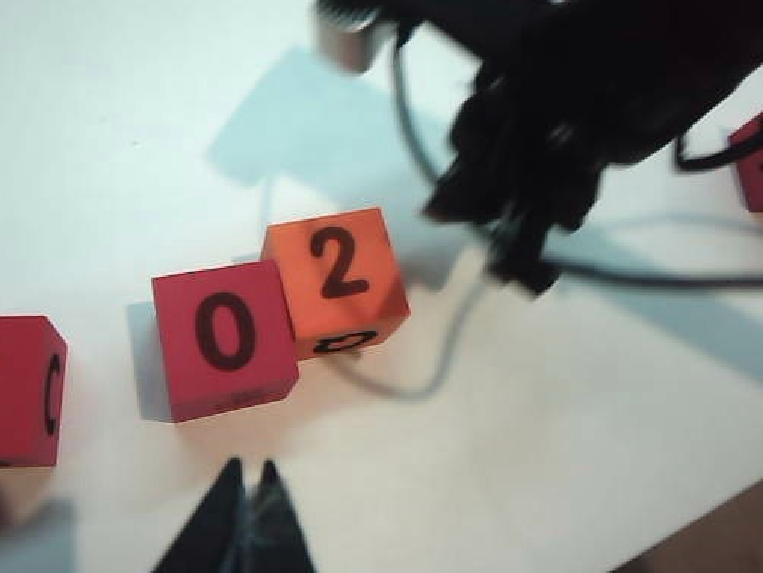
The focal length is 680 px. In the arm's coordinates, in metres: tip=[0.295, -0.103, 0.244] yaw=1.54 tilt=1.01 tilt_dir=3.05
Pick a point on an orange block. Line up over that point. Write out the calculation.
Orange block: at (336, 259)
Spot straight below the gripper: (233, 555)
Gap right in the image ≈ 0.034 m
Gap up in the image ≈ 0.109 m
Image right, in the arm's axes = (cos(yaw), sin(yaw)) = (cos(1.54), sin(1.54)) = (0.031, 1.000)
Image up, in the arm's axes = (-sin(yaw), cos(yaw)) = (-1.000, 0.031)
Move = gap right · image right + gap up · image up = 0.034 · (0.031, 1.000) + 0.109 · (-1.000, 0.031) = (-0.108, 0.037) m
Target = tip + move = (0.295, -0.103) + (-0.108, 0.037) = (0.187, -0.066) m
Distance to move = √((-0.108)² + 0.037²) = 0.114 m
Already lined up (within 0.02 m)? 0.114 ≥ 0.02, so no
